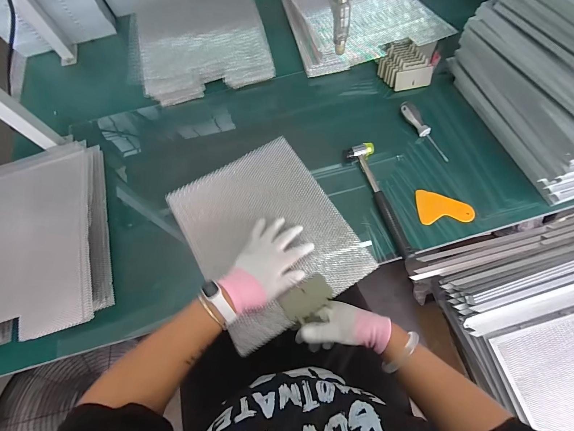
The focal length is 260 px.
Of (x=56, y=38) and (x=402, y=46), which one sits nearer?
(x=402, y=46)

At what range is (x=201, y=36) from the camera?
0.598 meters

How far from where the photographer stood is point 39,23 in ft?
2.018

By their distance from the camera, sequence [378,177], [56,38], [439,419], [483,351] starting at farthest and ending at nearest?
[378,177], [56,38], [483,351], [439,419]

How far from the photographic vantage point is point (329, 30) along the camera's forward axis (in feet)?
1.974

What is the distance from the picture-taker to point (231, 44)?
0.588 metres

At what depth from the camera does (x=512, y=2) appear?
1.402ft

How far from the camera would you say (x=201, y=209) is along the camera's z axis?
513mm

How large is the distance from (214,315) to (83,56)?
802 mm

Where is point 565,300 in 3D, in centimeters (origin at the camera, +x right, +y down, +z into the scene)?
(63.1, 19.2, 59.1)

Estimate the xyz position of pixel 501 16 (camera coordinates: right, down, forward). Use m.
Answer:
(0.369, -0.342, 0.450)

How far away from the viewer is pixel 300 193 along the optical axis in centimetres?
52.1

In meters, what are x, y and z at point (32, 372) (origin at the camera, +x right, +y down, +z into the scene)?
(-0.688, 0.425, 0.706)

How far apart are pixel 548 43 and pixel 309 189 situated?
0.441m

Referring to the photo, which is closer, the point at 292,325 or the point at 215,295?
the point at 215,295

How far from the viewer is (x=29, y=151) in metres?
0.544

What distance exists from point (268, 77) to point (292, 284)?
476 millimetres

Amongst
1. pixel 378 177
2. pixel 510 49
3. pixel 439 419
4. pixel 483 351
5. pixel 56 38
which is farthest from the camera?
pixel 378 177

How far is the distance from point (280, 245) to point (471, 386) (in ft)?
1.143

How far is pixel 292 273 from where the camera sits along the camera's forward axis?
0.444 meters

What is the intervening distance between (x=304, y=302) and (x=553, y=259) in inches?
25.15

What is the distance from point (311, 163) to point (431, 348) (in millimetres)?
739

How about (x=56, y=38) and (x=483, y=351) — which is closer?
(x=483, y=351)
